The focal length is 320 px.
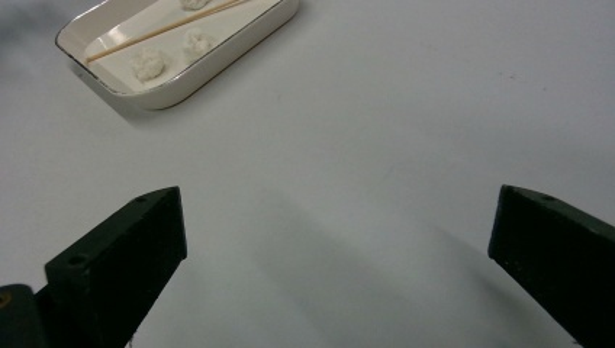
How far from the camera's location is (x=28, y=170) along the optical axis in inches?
7.04

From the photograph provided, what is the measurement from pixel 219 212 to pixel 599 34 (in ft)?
0.68

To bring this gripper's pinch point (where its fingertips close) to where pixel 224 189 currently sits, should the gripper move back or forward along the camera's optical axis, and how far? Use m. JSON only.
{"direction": "forward", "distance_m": 0.032}

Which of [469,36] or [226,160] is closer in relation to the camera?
[226,160]

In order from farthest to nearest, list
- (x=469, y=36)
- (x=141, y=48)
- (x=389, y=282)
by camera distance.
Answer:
(x=141, y=48), (x=469, y=36), (x=389, y=282)

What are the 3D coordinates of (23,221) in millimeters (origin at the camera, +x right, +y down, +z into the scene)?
(-141, 24, 156)

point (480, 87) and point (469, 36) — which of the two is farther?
point (469, 36)

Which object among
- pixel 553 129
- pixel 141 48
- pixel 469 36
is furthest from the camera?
pixel 141 48

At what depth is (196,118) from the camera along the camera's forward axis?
0.585ft

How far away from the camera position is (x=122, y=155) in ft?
0.56

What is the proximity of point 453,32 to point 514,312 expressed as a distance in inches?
5.97

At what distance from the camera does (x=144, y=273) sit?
0.07 meters

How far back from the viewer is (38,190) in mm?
168

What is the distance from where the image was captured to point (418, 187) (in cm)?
12.7

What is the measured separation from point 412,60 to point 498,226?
0.386 feet

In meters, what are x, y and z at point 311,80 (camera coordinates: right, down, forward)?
(0.002, -0.053, 0.179)

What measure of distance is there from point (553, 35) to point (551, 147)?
0.08 m

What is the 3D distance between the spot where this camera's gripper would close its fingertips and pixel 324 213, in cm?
1.9

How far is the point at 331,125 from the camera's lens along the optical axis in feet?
0.51

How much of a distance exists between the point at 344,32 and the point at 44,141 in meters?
0.20

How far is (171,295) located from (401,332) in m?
0.08

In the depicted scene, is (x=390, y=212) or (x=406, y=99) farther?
(x=406, y=99)

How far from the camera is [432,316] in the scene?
100mm

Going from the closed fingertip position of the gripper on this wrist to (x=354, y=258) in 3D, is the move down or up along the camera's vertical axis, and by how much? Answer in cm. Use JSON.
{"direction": "down", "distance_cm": 2.5}

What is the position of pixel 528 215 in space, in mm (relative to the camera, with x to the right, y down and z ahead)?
(53, 10, 74)

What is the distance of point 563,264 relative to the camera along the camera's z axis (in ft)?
0.22

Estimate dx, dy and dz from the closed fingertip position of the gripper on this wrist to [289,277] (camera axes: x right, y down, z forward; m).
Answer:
(-0.015, 0.032, 0.003)
